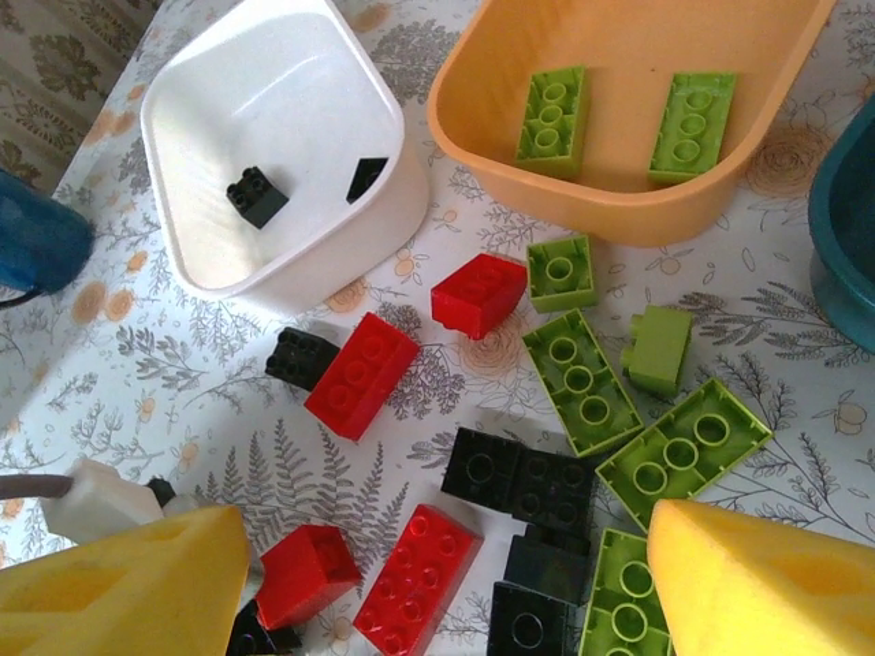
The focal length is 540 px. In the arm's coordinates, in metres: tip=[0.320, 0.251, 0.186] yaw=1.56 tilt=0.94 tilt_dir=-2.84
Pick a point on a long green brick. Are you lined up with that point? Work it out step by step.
Long green brick: pixel (599, 417)
Where the gripper would land if it went straight down: (583, 555)
Error right in the image ≈ 0.012 m
Error up in the image ≈ 0.057 m
Image right, in the arm's axes = (cos(yaw), sin(yaw)) = (cos(1.56), sin(1.56)) = (0.011, 1.000)
Image up, in the arm's axes = (-sin(yaw), cos(yaw)) = (-1.000, 0.011)
Move = error right × image right + error up × image up = 0.012 × (0.011, 1.000) + 0.057 × (-1.000, 0.011) = (-0.057, 0.013) m
Target = tip + move = (0.320, 0.251) + (-0.057, 0.013) = (0.263, 0.264) m
Distance to move = √((-0.057)² + 0.013²) = 0.058 m
Lined up (within 0.02 m)? 0.058 ≥ 0.02, so no
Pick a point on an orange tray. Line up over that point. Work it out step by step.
Orange tray: pixel (633, 44)
Where the gripper would land if it went straight down: (583, 555)
Error right in the image ≈ 0.064 m
Error up in the image ≈ 0.283 m
Image right, in the arm's axes = (cos(yaw), sin(yaw)) = (cos(1.56), sin(1.56)) = (0.011, 1.000)
Image up, in the arm's axes = (-sin(yaw), cos(yaw)) = (-1.000, 0.011)
Move = error right × image right + error up × image up = 0.064 × (0.011, 1.000) + 0.283 × (-1.000, 0.011) = (-0.282, 0.067) m
Target = tip + move = (0.320, 0.251) + (-0.282, 0.067) = (0.038, 0.318) m
Distance to move = √((-0.282)² + 0.067²) = 0.290 m
Already lined up (within 0.02 m)? 0.290 ≥ 0.02, so no
